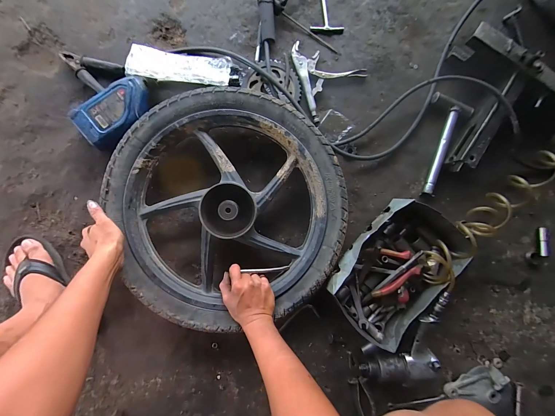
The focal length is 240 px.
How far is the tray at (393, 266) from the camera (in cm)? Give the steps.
Endpoints: (449, 220), (353, 326)
True size ≈ 34.4 cm
Size in the image = sqrt((449 - 353)^2 + (326 - 220)^2) = 143 px
Depth = focal length * true size / size in the image = 240 * 34.4 / 143 = 57.7 cm
